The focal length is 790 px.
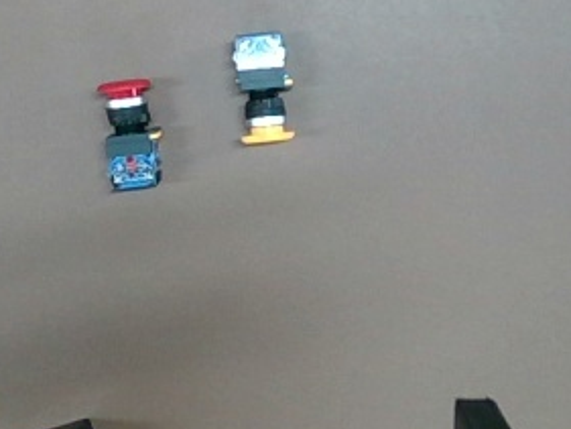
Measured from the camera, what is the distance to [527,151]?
1.900 feet

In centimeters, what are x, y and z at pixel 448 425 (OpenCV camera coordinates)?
(12.3, 15.8, 61.7)

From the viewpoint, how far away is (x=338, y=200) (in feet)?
1.925

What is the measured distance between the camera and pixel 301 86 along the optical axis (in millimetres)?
572

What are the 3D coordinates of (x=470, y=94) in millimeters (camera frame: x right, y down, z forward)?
(136, -88, 572)

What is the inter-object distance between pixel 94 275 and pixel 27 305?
0.057m

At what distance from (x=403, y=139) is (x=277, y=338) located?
17.7 centimetres

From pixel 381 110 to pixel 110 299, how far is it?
0.247 meters

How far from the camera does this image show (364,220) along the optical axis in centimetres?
58.9

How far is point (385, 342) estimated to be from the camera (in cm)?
60.6

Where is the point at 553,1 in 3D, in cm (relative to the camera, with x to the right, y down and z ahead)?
(19.5, -15.5, 55.9)

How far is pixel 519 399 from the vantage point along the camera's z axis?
0.613 m

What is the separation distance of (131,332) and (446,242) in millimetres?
246

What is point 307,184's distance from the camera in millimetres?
585

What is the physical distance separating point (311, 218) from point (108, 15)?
0.212 meters

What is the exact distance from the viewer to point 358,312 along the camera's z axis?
60.2cm

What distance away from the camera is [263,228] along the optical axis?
59.1 centimetres

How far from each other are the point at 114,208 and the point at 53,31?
0.454ft
